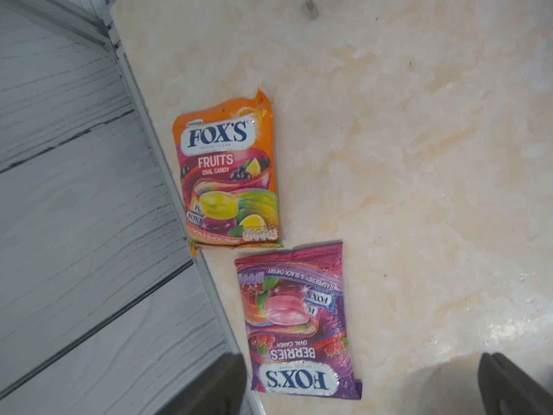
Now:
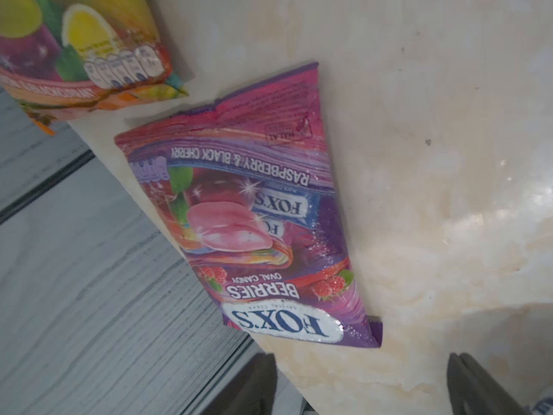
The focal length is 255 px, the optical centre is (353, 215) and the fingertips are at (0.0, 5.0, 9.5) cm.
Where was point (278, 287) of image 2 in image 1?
[303, 351]
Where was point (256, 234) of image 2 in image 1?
[301, 314]
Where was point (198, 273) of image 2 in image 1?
[253, 341]
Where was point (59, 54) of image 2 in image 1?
[234, 227]
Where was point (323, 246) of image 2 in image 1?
[335, 321]
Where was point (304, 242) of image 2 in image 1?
[326, 318]
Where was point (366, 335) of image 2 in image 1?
[352, 387]
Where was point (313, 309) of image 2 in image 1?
[322, 365]
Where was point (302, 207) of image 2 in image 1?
[328, 300]
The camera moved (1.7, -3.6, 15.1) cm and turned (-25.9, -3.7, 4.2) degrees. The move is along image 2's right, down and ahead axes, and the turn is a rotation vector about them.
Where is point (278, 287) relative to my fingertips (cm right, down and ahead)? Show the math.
In image 1: (303, 351)
Lens distortion: small, but non-square pixels can throw off triangulation
Depth by eye ≈ 15.5 cm
Right of the camera ≈ -4.6 cm
Down from the camera ≈ 4.1 cm
Offset = (right, down, depth) - fingertips = (-4.6, 4.1, 15.5) - (0.0, 5.0, 9.5) = (-4.6, -0.9, 6.0) cm
Between the fingers? no
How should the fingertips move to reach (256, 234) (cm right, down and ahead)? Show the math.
In image 1: (301, 314)
Lens distortion: small
Without the rotation = (301, 314) rotated by (25.9, 3.7, -4.2) degrees = (324, 196)
Parallax in x = 324 - 256 = 68 px
Pixels from centre = 324 - 353 = -29 px
Depth = (focal length * move right - pixels from centre * move ahead) / parallax = (255 * 1.7 - (-29) * 15.1) / 68 = (433.5 - (-437.9)) / 68 = 871.4 / 68 = 12.8 cm
Right of the camera = (x - centre x) * depth / focal length = (256 - 353) * 12.8 / 255 = -4.9 cm
Down from the camera = (y - centre y) * depth / focal length = (234 - 215) * 12.8 / 255 = 1.0 cm
Offset = (right, down, depth) - fingertips = (-4.9, 1.0, 12.8) - (0.0, 5.0, 9.5) = (-4.9, -4.0, 3.3) cm
Between the fingers? no
